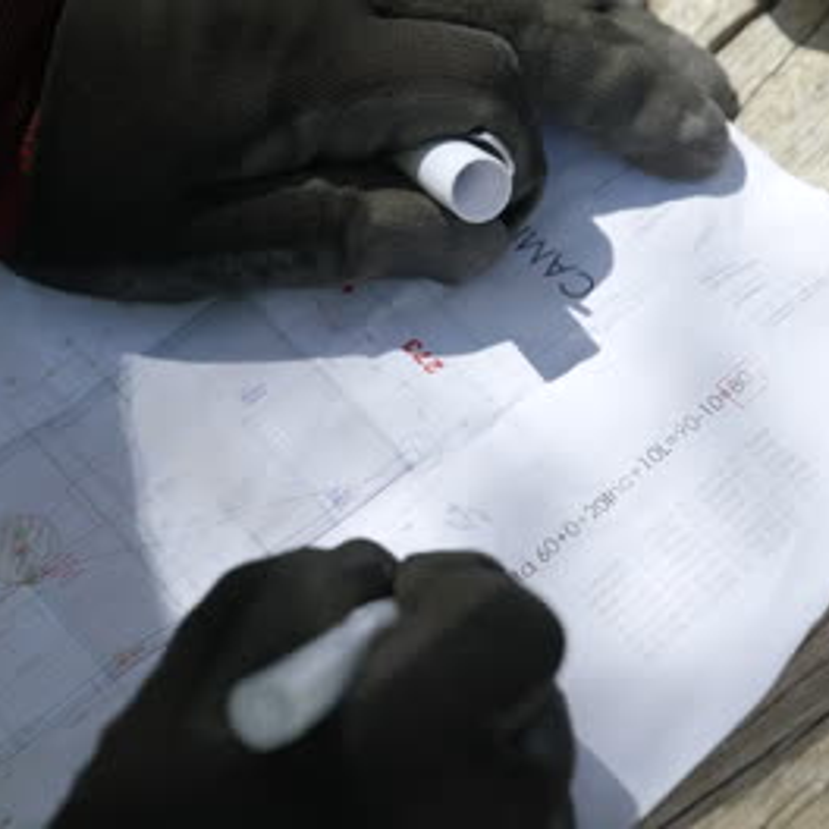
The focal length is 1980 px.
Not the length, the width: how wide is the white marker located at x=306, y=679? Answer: 19 mm, roughly.
